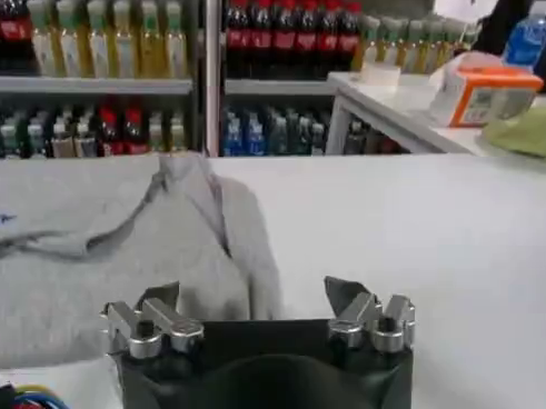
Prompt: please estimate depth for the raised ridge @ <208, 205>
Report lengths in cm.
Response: 35.6 centimeters

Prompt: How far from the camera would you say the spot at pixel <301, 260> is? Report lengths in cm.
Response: 29.9 centimeters

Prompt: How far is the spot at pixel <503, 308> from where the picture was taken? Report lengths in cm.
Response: 27.7 centimeters

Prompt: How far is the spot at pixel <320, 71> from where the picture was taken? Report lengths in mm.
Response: 1230 millimeters

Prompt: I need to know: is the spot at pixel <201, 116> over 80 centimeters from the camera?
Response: Yes

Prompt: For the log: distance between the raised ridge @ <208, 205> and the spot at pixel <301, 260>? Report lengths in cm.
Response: 11.2 centimeters

